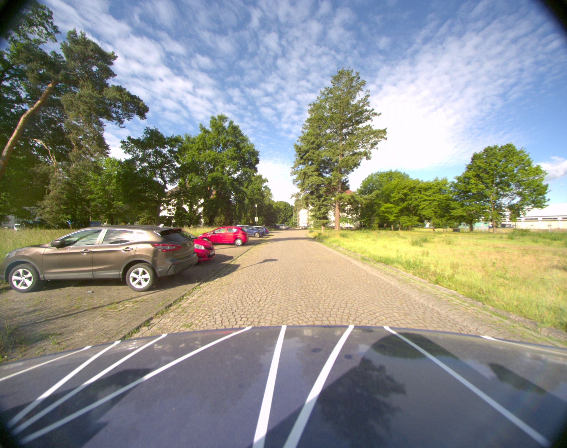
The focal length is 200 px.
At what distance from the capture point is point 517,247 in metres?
13.0

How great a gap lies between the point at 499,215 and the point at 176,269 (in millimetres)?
40501

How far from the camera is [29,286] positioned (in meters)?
4.55

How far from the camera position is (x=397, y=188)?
131ft

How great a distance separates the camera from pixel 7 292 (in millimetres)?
4783

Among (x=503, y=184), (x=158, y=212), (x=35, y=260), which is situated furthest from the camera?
(x=158, y=212)

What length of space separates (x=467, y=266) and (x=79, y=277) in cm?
1253

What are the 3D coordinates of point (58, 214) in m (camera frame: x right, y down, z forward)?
(-22.12, -1.11, 19.44)

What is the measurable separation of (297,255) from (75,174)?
24.4 metres

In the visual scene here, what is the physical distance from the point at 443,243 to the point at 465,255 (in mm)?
7278

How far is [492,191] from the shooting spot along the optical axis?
76.8 ft

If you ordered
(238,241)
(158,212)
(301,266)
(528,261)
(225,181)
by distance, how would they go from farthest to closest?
(225,181)
(158,212)
(238,241)
(528,261)
(301,266)

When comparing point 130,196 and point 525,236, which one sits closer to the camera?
point 525,236

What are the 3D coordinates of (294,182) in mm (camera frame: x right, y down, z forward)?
(2134, -9277, 41896)

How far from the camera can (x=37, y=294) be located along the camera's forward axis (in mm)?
4694

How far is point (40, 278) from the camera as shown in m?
4.56

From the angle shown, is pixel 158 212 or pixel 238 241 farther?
pixel 158 212

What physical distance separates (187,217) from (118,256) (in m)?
59.8

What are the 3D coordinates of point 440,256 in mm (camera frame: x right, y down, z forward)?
(7561, 1444, 9687)

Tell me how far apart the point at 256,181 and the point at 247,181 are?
774 centimetres

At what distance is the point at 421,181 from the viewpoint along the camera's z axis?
3925 centimetres

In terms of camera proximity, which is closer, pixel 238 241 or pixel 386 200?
pixel 238 241

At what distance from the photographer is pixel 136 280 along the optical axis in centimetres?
466
